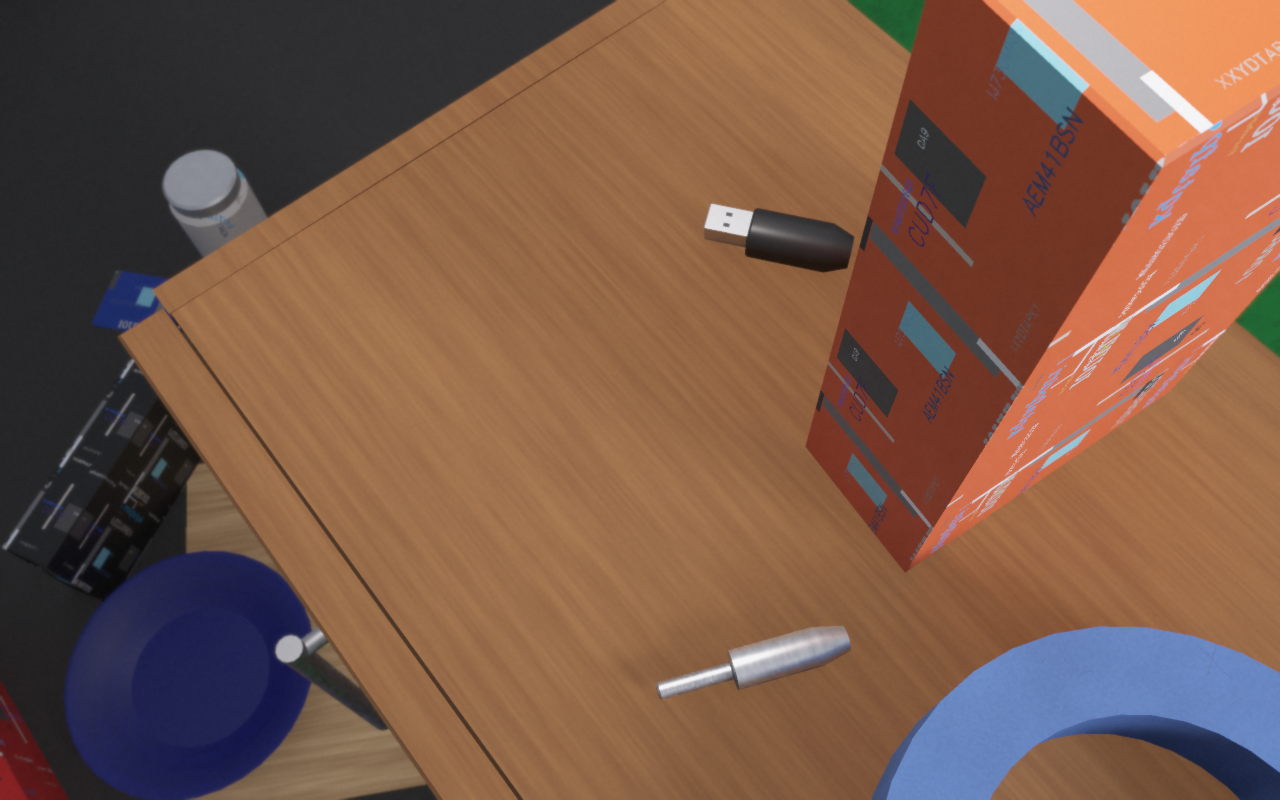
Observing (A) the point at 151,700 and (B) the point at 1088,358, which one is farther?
(A) the point at 151,700

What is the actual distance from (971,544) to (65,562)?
2.247 ft

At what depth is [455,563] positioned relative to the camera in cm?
27.6

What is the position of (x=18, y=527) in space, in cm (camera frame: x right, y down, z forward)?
(-41.8, 8.6, 76.1)

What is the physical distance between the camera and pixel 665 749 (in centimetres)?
25.6

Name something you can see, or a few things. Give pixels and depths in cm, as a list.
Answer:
- plate (186,676): 80.6 cm

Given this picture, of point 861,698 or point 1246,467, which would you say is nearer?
point 861,698

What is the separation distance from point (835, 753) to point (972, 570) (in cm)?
5.5

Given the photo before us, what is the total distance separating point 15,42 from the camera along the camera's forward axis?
3.528ft

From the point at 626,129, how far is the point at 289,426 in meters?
0.13

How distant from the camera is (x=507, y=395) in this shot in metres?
0.29

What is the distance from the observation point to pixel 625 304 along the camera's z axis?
0.31 meters

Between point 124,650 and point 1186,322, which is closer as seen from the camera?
point 1186,322

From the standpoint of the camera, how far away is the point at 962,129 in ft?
0.52

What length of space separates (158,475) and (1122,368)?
76.4 centimetres

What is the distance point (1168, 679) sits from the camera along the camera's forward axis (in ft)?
0.78

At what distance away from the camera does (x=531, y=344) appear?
302 mm

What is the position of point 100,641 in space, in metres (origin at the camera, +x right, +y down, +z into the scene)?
(-0.384, 0.172, 0.805)
